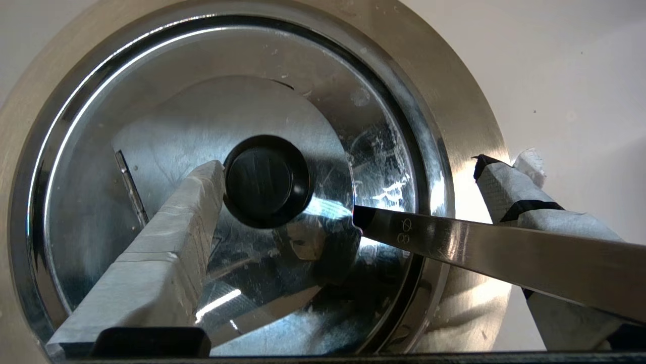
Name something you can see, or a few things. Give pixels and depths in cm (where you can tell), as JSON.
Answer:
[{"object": "stainless lid", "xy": [177, 117], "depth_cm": 18.8}, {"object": "slanted ladle handle", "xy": [504, 252]}, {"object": "black knob", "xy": [267, 179], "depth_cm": 15.1}]

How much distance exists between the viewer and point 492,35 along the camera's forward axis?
0.171m

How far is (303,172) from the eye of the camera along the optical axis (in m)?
0.157

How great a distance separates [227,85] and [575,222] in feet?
0.568

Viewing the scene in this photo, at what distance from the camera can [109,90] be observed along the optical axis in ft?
0.628

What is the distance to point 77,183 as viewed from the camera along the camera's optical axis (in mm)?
189

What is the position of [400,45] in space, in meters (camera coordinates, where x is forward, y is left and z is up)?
(0.176, -0.041, 0.074)

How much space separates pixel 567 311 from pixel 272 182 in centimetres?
11.5

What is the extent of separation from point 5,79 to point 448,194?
274mm

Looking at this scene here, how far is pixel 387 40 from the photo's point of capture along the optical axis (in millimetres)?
177

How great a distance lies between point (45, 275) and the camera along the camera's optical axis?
0.182 metres

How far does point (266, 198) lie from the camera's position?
15.1cm

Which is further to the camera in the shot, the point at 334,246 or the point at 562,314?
the point at 334,246

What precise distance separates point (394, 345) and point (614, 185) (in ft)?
0.446

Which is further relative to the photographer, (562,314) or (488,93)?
(488,93)

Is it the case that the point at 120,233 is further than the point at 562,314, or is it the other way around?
the point at 120,233

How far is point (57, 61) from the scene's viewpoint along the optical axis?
0.626 ft

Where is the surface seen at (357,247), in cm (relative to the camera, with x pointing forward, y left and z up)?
(16.9, -1.7, -3.3)
